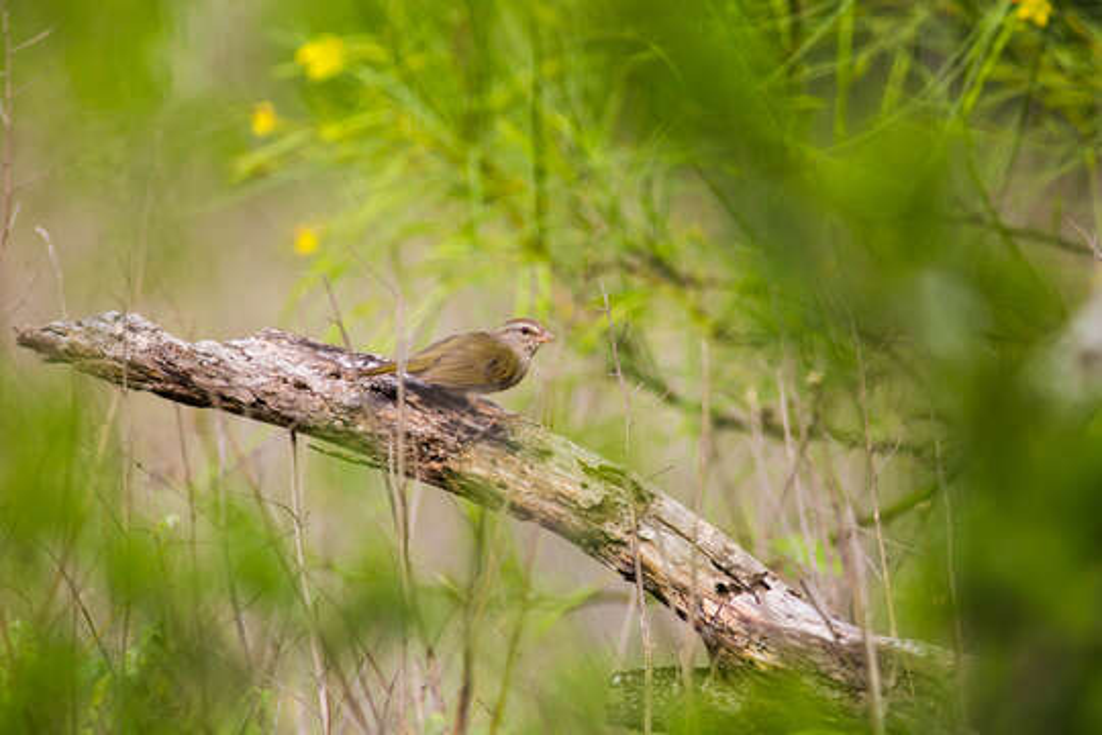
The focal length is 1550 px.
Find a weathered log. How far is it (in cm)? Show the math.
Position in the image: (498, 476)
Edge pixels: (25, 329), (947, 672)
Span in pixels = sqrt((947 - 25)^2 + (672 - 329)^2) = 984 px
Real span ≈ 71.4 cm
Depth = focal length * real span / span in pixels = 1550 * 71.4 / 984 = 112.5 cm
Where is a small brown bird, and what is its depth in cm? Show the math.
Position in the image: (476, 358)
Edge pixels: (368, 374), (554, 337)
Span in pixels = sqrt((554 - 368)^2 + (374 - 337)^2) = 190 px
Real span ≈ 14.8 cm
Depth = focal length * real span / span in pixels = 1550 * 14.8 / 190 = 120.7 cm
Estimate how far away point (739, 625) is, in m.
1.09
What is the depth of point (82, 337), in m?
1.14
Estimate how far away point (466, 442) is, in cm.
113.3
